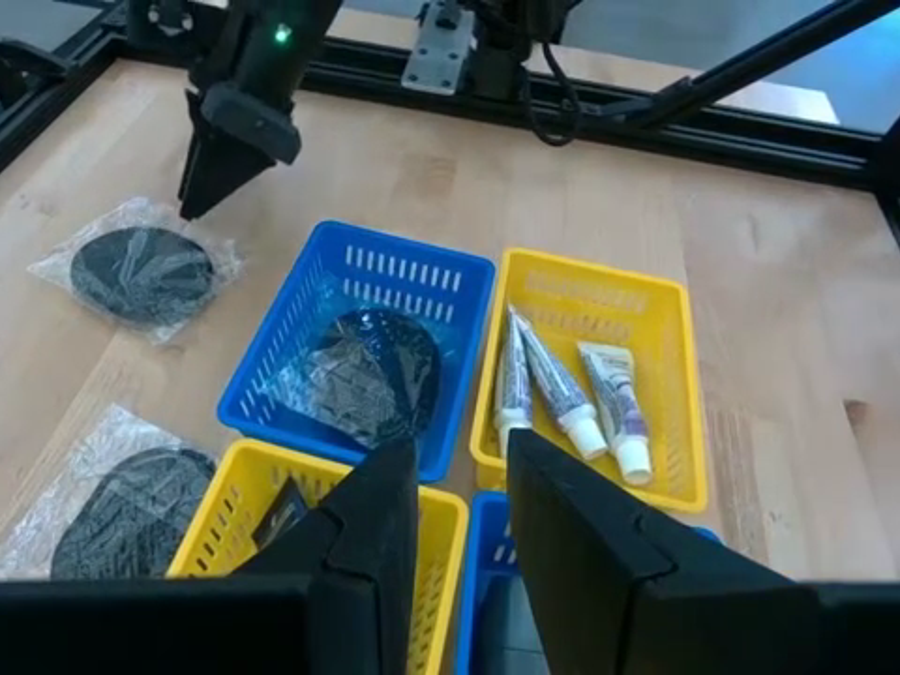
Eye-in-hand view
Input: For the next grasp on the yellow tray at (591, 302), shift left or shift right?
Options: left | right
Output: right
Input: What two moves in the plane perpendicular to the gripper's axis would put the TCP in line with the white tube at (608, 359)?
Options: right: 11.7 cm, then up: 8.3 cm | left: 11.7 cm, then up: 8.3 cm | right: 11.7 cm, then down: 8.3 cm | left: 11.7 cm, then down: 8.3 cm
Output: right: 11.7 cm, then down: 8.3 cm
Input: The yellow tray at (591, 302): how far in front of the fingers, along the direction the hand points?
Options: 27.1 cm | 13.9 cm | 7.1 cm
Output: 27.1 cm
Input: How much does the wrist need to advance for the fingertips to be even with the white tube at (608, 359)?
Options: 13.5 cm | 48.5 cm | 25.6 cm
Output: 25.6 cm
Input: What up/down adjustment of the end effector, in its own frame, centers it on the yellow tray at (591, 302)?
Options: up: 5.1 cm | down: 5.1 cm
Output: down: 5.1 cm
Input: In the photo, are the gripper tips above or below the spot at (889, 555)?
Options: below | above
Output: above
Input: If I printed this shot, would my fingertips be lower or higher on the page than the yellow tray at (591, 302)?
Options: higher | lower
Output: lower
